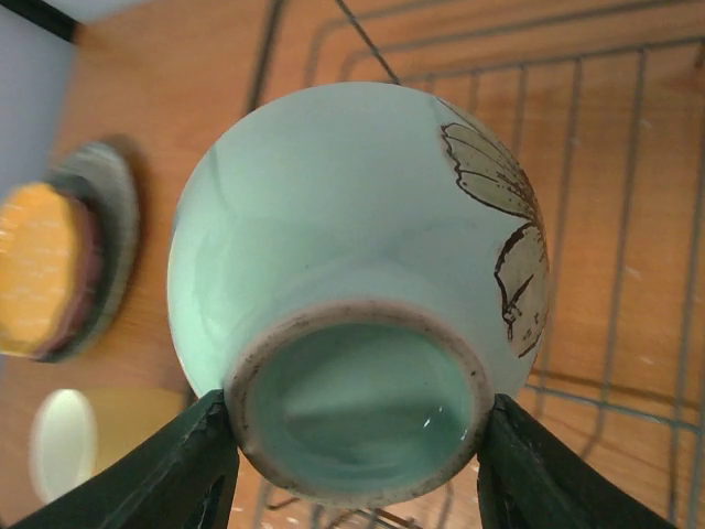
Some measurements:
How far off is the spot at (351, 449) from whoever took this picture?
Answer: Approximately 100 millimeters.
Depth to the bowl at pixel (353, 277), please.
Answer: Approximately 82 millimeters.
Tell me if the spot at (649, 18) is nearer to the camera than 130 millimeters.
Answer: No.
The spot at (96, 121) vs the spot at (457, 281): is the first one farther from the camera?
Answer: Yes.
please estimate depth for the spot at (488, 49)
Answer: Approximately 298 millimeters.
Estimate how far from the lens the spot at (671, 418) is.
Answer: Approximately 215 millimeters.
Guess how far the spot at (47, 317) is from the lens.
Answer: Approximately 456 millimeters.
